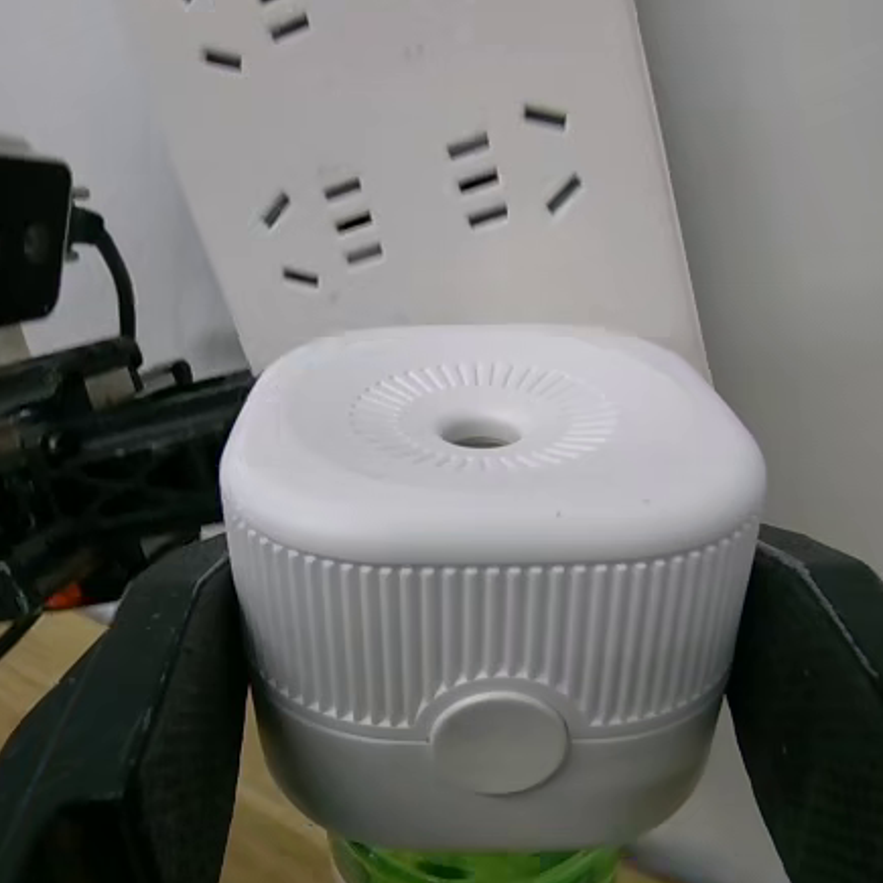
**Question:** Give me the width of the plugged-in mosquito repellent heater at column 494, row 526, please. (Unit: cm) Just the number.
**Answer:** 4.9

